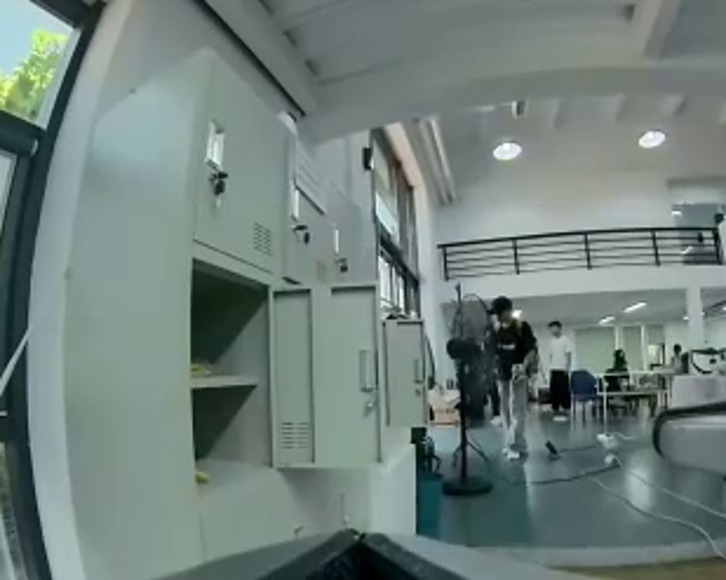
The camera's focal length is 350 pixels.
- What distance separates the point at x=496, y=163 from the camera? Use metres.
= 5.10
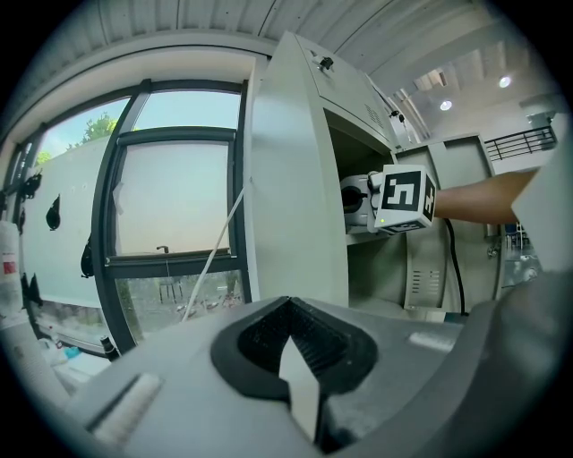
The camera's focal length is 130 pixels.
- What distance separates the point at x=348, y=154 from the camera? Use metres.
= 0.34
